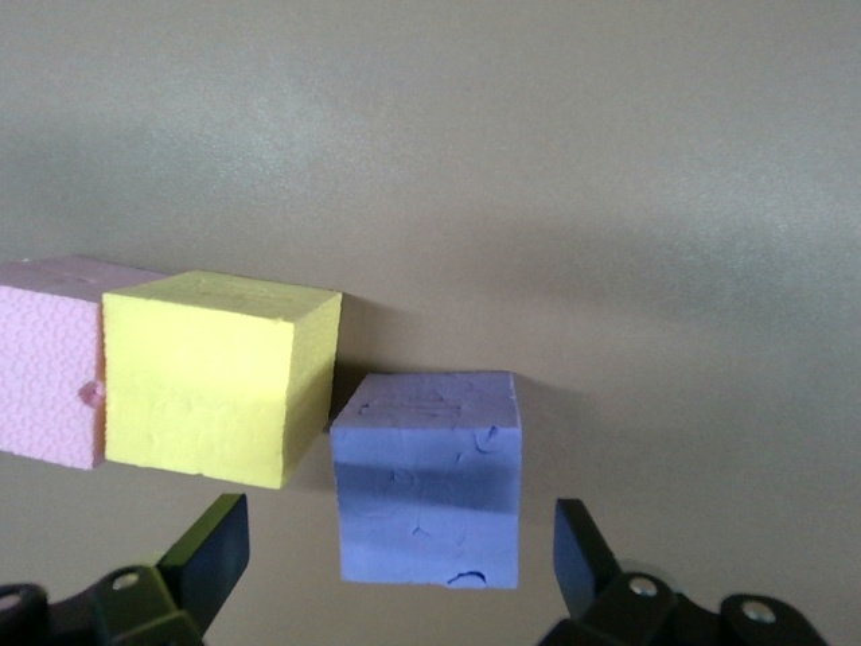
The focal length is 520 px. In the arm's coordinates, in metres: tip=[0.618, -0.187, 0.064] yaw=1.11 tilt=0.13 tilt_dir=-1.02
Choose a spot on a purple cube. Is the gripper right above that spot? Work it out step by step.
Purple cube: at (428, 477)
Spot straight below the gripper: (406, 507)
Gap right in the picture: about 0.008 m
Gap up in the picture: about 0.012 m
Picture right, in the arm's axes = (cos(yaw), sin(yaw)) = (cos(1.11), sin(1.11)) = (0.445, 0.896)
Picture up, in the arm's axes = (-sin(yaw), cos(yaw)) = (-0.896, 0.445)
Move = gap right * picture right + gap up * picture up = 0.008 * (0.445, 0.896) + 0.012 * (-0.896, 0.445) = (-0.007, 0.013) m
Target = tip + move = (0.618, -0.187) + (-0.007, 0.013) = (0.611, -0.174) m
Distance to move = sqrt((-0.007)^2 + 0.013^2) = 0.015 m
Lined up (within 0.02 m)? 0.015 < 0.02, so yes
